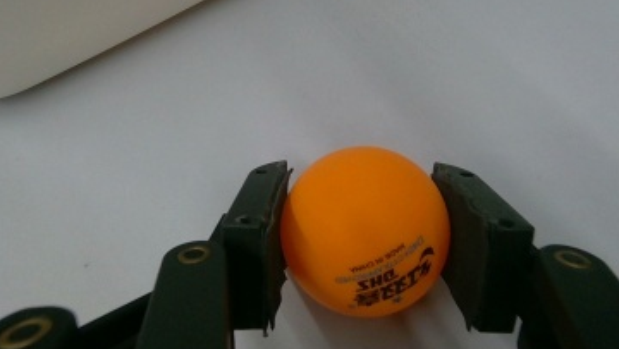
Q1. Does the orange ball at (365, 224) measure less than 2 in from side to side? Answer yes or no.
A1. Yes

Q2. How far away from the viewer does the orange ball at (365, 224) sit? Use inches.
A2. 2.4

